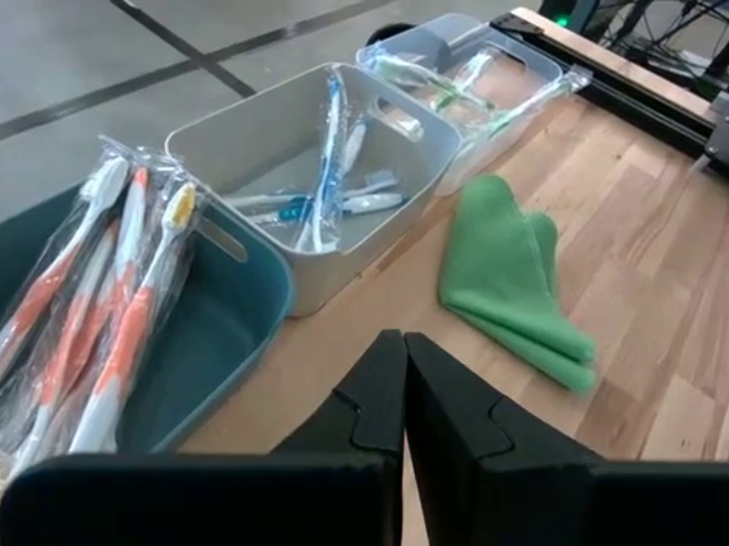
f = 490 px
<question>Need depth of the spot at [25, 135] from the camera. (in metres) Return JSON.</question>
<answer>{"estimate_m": 1.558}</answer>
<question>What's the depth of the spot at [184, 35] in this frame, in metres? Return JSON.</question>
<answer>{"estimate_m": 2.136}</answer>
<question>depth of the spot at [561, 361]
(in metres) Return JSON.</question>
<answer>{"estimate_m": 0.357}</answer>
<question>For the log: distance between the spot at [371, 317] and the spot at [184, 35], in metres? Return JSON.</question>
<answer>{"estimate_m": 2.222}</answer>
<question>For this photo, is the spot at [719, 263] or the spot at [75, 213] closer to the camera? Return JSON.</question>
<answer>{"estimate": "spot at [75, 213]"}</answer>
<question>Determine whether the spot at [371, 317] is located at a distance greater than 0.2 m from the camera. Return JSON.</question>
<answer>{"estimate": true}</answer>
